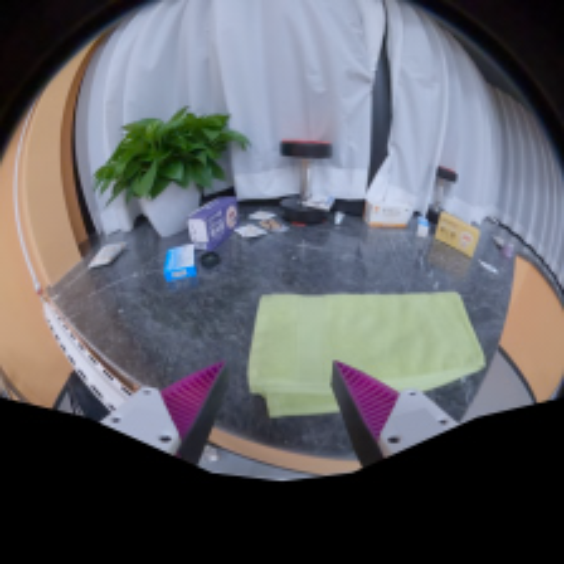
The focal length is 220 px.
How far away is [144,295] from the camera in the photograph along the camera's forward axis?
40.3 cm

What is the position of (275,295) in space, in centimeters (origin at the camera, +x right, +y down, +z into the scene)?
(-1.1, 2.5, 37.3)

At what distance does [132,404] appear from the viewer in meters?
0.077

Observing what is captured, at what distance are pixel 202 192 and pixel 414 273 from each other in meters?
0.809

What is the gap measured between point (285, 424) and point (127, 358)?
0.268 metres

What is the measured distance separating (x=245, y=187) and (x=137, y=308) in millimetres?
548

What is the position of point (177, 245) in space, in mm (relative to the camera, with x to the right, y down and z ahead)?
(-301, -103, 579)

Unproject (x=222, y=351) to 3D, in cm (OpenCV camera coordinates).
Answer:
(-8.8, 10.4, 30.9)

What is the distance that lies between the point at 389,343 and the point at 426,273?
1.003 ft

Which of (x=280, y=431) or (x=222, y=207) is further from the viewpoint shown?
(x=222, y=207)

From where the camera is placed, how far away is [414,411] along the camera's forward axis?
0.076 metres

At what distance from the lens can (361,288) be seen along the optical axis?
42.9cm

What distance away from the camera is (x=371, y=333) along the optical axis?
11.90 inches

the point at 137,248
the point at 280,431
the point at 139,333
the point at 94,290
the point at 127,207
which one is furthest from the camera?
the point at 127,207

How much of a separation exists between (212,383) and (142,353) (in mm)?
260

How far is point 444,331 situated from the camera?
285 millimetres

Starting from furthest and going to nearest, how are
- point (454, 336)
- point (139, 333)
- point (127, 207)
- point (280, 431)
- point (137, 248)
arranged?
point (127, 207), point (137, 248), point (139, 333), point (454, 336), point (280, 431)

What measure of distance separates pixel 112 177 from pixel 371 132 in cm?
79.1

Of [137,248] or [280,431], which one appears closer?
[280,431]

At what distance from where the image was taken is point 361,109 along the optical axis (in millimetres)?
498

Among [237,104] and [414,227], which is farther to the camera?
[414,227]

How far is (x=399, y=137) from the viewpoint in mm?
558

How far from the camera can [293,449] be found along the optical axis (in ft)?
0.637
